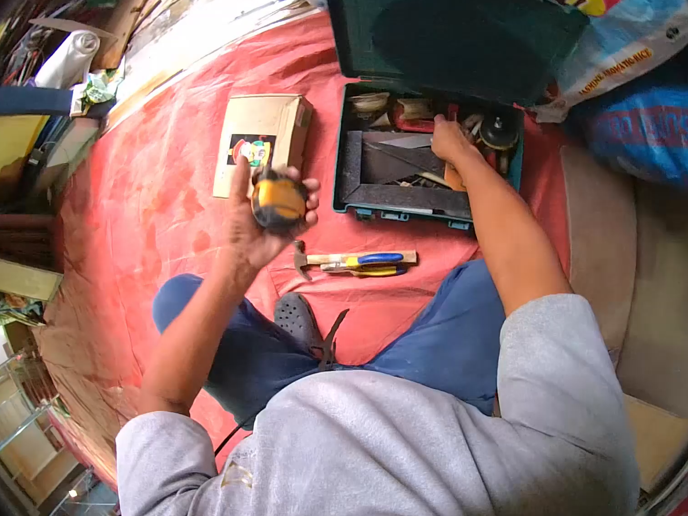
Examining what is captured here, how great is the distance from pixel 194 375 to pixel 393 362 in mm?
310

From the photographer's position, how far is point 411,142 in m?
0.571

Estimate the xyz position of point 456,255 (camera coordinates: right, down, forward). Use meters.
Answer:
(0.266, -0.006, 0.630)

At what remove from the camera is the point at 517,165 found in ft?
1.702

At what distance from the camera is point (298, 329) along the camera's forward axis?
2.330ft

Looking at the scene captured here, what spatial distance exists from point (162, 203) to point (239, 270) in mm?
637

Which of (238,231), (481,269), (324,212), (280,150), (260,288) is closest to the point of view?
(238,231)

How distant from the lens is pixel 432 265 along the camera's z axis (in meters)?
0.648

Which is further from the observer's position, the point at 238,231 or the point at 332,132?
the point at 332,132

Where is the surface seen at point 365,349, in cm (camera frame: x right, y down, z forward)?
(5.6, 25.1, 74.2)

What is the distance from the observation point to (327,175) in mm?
654

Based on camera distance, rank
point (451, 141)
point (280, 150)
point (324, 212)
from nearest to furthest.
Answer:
point (451, 141) < point (280, 150) < point (324, 212)

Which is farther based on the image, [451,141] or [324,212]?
[324,212]

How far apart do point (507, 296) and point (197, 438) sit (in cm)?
38.3

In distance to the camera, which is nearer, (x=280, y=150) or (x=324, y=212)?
(x=280, y=150)

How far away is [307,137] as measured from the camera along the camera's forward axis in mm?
638

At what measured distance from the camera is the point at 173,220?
76.3 centimetres

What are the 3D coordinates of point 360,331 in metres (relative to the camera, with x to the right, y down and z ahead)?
(0.044, 0.197, 0.735)

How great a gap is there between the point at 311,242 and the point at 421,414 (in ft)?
1.728

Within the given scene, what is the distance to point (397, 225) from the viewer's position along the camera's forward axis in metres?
0.643

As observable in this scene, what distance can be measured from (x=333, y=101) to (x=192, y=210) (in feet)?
1.675

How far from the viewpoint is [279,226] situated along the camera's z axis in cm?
36.3

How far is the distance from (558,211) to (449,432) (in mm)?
635
